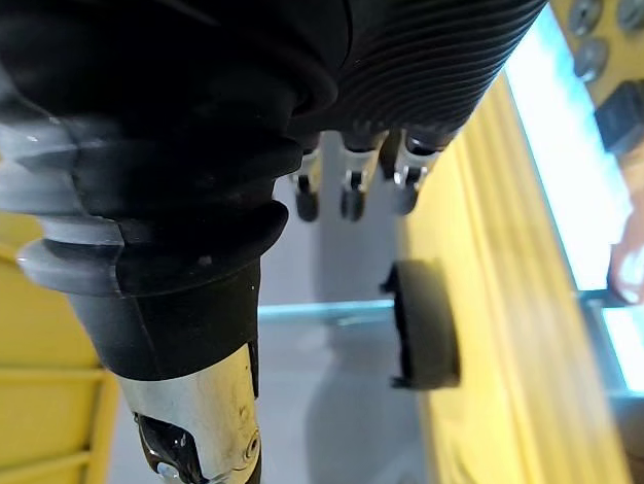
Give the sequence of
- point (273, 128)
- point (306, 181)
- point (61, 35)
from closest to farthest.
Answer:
point (61, 35), point (273, 128), point (306, 181)

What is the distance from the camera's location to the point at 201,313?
6.8 centimetres

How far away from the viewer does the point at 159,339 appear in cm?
6.7

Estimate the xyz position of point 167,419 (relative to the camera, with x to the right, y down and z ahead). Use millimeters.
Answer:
(-40, 46, 77)

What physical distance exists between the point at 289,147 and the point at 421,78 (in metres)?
0.037

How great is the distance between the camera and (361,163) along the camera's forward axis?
0.475 ft

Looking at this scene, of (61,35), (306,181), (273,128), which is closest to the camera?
(61,35)

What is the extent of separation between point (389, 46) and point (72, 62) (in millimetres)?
56

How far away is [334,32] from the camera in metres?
0.055

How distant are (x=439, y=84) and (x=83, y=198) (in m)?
0.080

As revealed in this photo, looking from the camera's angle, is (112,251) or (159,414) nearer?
(112,251)

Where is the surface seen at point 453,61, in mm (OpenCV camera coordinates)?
(29, -41, 72)

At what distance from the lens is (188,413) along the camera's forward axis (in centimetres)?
7.8

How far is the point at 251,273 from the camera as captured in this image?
0.074m

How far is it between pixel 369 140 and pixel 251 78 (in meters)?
0.073

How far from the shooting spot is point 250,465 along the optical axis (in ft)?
0.308

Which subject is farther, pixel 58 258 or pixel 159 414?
pixel 159 414

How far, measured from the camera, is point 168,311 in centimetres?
6.5

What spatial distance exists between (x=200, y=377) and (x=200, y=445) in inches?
0.82

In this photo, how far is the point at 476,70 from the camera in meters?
0.076

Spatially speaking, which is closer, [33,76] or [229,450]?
[33,76]

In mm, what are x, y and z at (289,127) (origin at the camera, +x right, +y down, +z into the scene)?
(-10, -33, 92)

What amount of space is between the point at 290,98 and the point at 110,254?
1.75 inches
